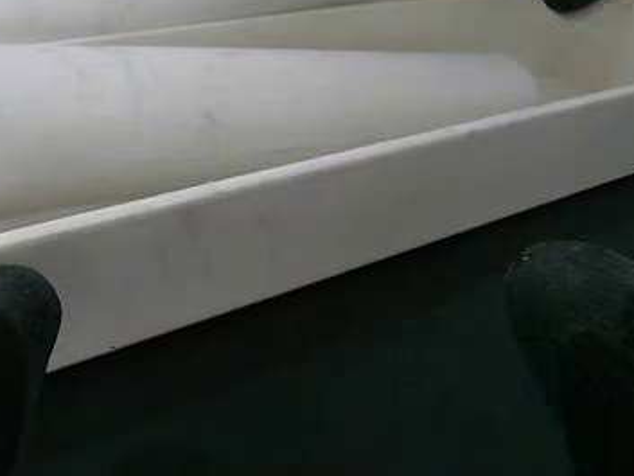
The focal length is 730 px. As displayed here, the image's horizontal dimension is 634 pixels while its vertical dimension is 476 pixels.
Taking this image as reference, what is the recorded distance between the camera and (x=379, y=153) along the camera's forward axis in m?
0.14

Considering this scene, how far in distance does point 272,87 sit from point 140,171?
0.04m

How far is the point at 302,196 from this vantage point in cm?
13.7

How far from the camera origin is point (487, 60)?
0.646 ft

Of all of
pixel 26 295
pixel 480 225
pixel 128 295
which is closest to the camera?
pixel 26 295

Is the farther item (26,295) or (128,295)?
(128,295)

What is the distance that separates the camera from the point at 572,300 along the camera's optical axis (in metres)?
0.09

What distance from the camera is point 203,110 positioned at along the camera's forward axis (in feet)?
0.50

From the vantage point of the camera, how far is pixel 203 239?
0.13m

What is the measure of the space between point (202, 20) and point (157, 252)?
0.227 feet

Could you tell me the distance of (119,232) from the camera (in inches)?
4.58

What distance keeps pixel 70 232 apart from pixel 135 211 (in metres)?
0.01

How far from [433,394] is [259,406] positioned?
38 mm

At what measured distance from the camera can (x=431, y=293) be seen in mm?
181

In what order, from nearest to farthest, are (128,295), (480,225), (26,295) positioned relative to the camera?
(26,295), (128,295), (480,225)

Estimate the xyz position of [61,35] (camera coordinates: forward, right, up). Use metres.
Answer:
(0.150, -0.054, 0.043)

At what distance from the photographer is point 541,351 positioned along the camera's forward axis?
92 millimetres

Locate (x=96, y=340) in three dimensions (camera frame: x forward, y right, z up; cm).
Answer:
(13.4, -4.1, -1.9)

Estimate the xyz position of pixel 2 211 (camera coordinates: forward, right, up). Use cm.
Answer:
(13.7, -6.1, 0.5)

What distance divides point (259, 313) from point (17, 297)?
8.4 cm

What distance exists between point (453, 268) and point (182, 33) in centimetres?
8.7

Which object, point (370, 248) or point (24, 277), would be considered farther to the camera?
point (370, 248)

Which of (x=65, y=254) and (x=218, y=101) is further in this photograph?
(x=218, y=101)
